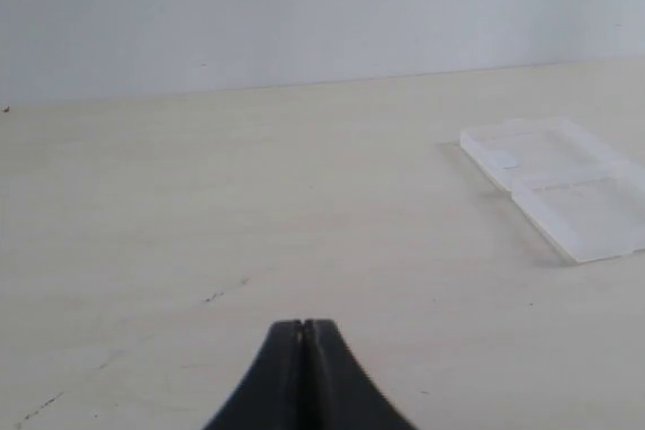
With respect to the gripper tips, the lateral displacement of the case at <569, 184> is 229 millimeters right.
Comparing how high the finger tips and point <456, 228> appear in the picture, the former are lower.
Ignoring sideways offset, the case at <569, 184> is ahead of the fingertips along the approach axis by 350 millimeters.
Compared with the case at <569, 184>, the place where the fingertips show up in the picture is lower.
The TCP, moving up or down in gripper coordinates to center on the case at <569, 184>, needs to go 70 millimeters down.
